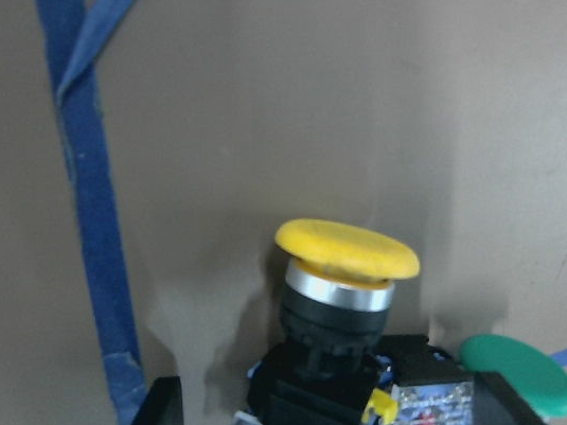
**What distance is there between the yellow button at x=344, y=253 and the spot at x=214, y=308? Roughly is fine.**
It's about 2 inches.

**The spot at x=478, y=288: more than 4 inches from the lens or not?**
yes

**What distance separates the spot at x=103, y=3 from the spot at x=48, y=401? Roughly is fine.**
About 4 inches.

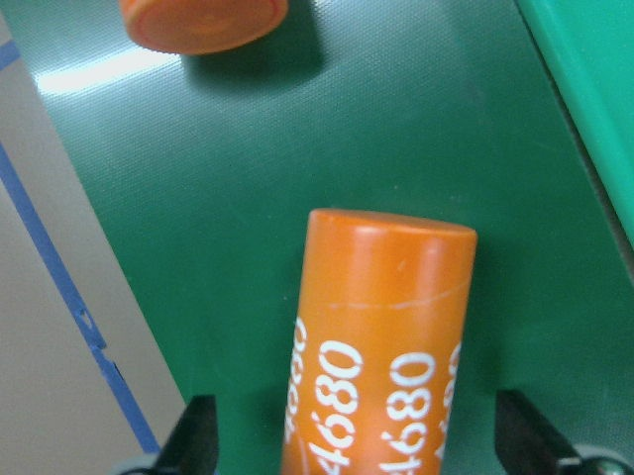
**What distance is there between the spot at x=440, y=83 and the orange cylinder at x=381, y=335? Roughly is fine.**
It's about 3 inches.

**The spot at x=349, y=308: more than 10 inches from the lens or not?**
no

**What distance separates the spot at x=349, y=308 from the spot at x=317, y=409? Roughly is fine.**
About 1 inch.

